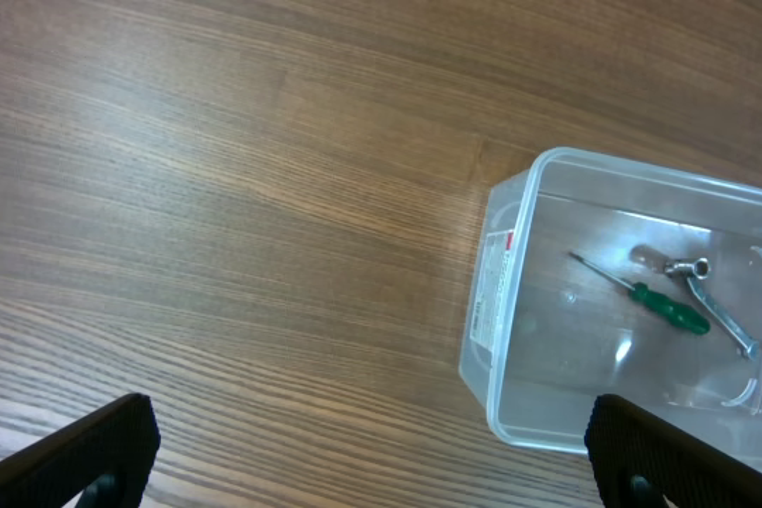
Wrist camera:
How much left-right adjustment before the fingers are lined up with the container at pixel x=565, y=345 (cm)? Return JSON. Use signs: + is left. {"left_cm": -15.8}
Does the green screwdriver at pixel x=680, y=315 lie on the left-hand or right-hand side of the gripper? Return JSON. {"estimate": "right"}
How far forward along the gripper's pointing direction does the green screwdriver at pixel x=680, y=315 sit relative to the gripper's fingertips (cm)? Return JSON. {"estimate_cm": 25.8}
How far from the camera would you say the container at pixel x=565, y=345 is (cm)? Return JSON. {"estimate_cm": 38.4}
